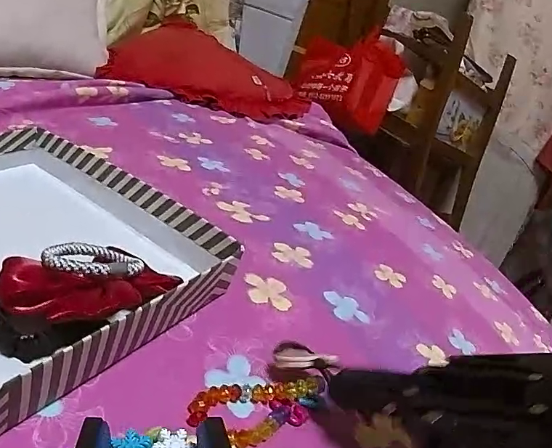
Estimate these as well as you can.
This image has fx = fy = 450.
the depth at the point at column 531, row 255? Round it. Use a full sentence.
From where the picture was taken, the point at column 531, row 255 is about 6 ft away.
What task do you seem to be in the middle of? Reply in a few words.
Sorting hair ties and beaded jewellery
Is the gap between the camera and the red bag @ column 351, row 79 smaller than 8 ft? (Y/N)
Y
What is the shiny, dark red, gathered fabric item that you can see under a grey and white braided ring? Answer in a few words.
A hair scrunchie
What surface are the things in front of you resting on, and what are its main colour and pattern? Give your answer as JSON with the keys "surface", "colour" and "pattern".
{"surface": "bed", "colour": "pinkish purple", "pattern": "flowers"}
